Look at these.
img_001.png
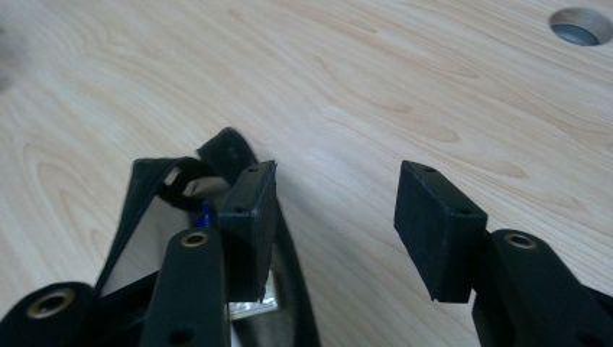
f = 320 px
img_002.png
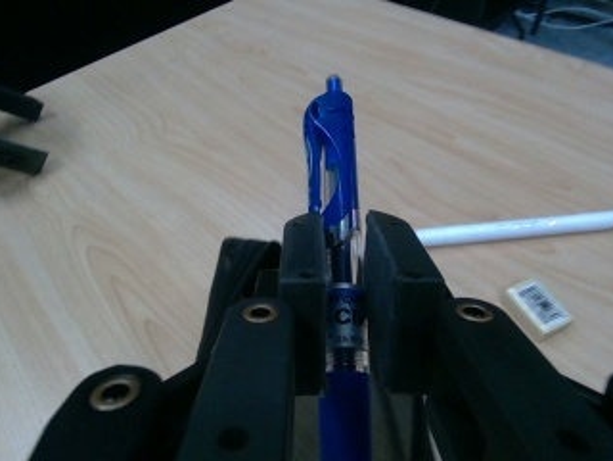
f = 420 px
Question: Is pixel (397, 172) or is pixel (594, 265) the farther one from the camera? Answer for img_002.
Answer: pixel (397, 172)

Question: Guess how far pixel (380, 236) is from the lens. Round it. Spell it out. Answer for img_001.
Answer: twenty centimetres

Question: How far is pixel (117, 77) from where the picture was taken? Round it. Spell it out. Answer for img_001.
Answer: thirty centimetres

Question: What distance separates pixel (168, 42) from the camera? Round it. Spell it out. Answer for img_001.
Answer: thirty-one centimetres

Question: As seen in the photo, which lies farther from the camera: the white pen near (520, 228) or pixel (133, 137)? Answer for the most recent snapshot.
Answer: pixel (133, 137)

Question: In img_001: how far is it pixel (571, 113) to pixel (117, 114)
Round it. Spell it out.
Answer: thirty-six centimetres

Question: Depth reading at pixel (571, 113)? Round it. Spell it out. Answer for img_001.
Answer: twenty-three centimetres

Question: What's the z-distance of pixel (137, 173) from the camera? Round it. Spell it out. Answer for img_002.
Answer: thirty-six centimetres

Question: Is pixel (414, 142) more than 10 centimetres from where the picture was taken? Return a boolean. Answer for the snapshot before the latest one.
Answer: true

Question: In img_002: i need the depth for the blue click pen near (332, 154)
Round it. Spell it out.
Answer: eleven centimetres

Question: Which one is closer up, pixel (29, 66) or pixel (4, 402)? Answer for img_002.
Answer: pixel (4, 402)

